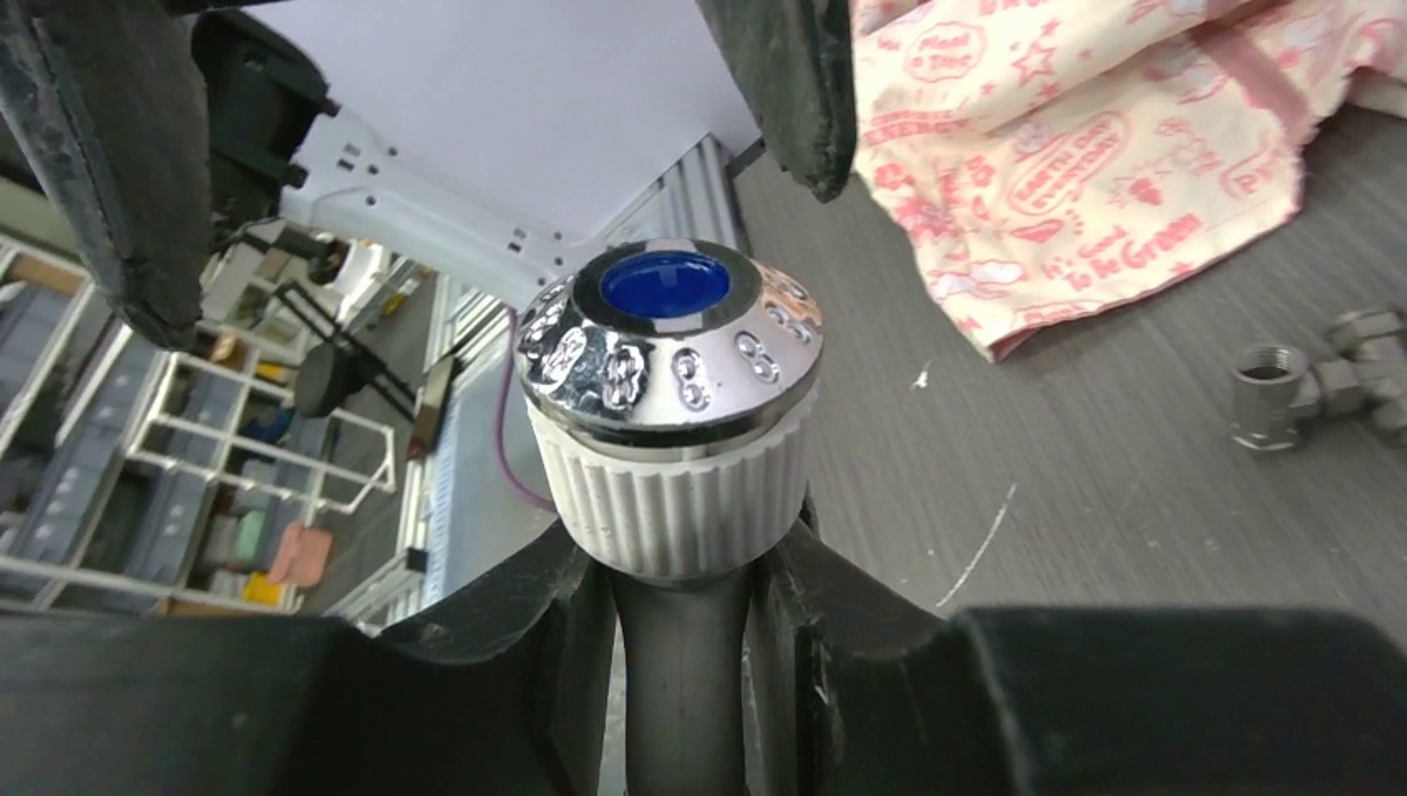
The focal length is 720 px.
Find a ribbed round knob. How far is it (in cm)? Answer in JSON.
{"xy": [666, 347], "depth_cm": 7.8}
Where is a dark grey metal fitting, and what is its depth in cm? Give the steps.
Position in the image: (1276, 398)
Edge pixels: (1277, 345), (1277, 450)
Apparent size = 450 − 345 = 105 px
Actual size ≈ 4.6 cm
Depth = focal length × actual size / apparent size = 720 × 4.6 / 105 = 31.5 cm
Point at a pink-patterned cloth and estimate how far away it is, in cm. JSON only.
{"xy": [1087, 128], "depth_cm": 43.8}
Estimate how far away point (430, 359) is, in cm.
108.1
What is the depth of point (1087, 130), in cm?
43.8
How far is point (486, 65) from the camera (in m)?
0.673
